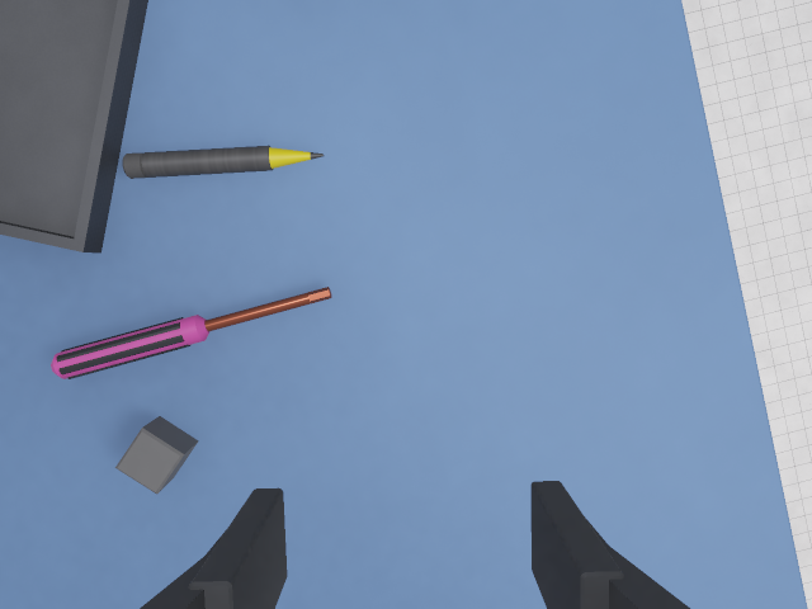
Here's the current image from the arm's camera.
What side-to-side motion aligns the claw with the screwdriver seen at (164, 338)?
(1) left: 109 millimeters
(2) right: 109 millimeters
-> 1
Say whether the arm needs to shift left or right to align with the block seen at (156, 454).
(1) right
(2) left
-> 2
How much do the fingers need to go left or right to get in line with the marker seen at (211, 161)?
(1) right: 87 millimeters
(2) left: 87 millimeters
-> 2
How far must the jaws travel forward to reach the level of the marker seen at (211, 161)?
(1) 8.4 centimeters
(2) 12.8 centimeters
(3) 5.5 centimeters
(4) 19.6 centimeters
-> 2
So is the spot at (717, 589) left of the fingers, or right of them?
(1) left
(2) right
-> 2
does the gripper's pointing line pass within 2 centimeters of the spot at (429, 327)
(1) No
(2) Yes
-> 1
